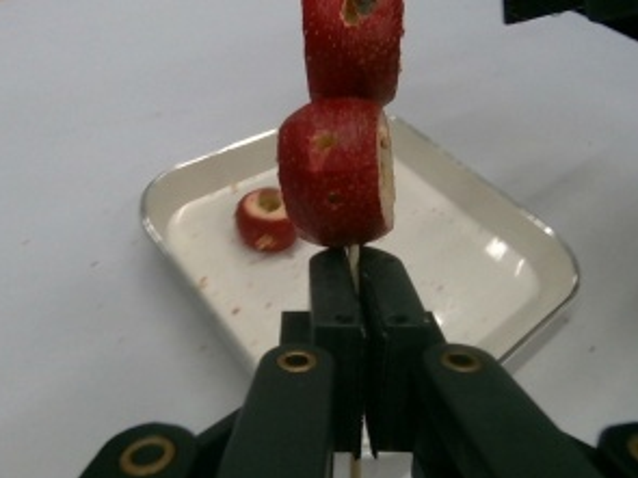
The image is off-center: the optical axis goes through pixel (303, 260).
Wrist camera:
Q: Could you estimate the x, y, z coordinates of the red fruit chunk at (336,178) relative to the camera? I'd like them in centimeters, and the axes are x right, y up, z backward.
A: (0.6, 1.4, -8.2)
